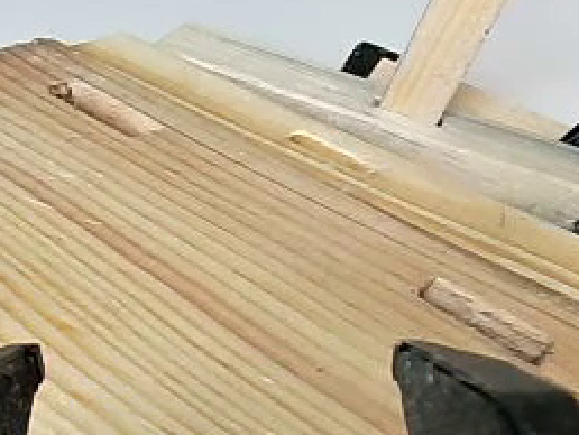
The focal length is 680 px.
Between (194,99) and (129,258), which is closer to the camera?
(129,258)

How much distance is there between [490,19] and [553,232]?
86 mm

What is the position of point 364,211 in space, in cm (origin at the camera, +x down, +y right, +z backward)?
(-0.1, 2.3, -22.5)

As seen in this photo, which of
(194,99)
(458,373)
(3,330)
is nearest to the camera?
(458,373)

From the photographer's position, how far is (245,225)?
0.652ft

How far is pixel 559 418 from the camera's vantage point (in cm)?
7.1

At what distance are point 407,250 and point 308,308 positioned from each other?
0.162 feet

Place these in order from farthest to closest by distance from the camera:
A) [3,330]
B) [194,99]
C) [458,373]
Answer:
[194,99] → [3,330] → [458,373]

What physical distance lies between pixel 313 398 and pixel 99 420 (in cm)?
4.9

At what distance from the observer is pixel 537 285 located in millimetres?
216

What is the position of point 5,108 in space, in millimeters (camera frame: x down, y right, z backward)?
(-34, -89, -211)

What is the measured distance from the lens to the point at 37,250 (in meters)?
0.162

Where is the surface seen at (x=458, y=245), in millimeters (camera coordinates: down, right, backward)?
(11, 57, -244)

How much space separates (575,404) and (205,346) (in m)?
0.093

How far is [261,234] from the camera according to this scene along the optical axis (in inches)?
7.75

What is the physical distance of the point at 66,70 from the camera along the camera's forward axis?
24.3cm

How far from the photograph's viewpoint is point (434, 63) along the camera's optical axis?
0.291 meters

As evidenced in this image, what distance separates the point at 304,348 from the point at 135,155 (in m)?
0.087

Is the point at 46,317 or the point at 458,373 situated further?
the point at 46,317

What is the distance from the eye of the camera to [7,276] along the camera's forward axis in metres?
0.150

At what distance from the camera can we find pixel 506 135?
0.304 metres

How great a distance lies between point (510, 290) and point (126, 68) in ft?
0.526
